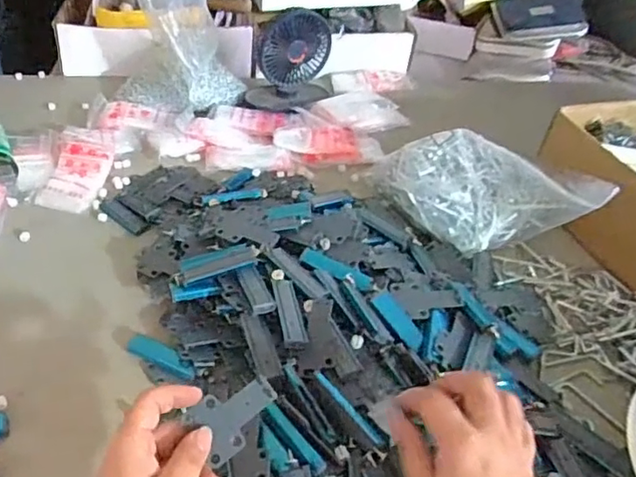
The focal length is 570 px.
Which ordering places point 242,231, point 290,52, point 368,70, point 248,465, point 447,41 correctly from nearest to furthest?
point 248,465, point 242,231, point 290,52, point 368,70, point 447,41

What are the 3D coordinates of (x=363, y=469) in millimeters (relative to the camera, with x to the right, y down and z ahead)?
(33, 176, 454)

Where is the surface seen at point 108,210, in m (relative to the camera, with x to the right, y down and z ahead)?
(-0.265, -0.035, 0.695)

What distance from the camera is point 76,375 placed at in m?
0.526

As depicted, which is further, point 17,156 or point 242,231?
point 17,156

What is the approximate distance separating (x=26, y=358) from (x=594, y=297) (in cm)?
59.9

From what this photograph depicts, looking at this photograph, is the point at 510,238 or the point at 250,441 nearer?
the point at 250,441

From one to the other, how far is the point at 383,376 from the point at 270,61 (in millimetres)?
560

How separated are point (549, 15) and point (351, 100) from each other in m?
0.563

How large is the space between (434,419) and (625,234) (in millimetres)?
418

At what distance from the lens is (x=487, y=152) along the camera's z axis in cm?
75.7

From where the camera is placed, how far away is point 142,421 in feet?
1.220

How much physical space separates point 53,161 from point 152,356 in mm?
363

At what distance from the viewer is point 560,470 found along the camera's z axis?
19.79 inches

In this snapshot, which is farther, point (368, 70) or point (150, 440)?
point (368, 70)

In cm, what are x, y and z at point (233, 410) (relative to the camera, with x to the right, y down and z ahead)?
(-6.1, 12.3, 41.0)

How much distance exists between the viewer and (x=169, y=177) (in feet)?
2.498

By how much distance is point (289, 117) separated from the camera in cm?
90.3

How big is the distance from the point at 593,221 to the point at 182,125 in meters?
0.547

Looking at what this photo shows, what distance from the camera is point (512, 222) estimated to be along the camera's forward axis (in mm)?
710

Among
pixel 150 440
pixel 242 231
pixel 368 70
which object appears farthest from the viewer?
pixel 368 70

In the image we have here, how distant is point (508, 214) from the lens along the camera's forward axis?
0.710 meters

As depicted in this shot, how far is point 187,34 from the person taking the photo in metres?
0.833
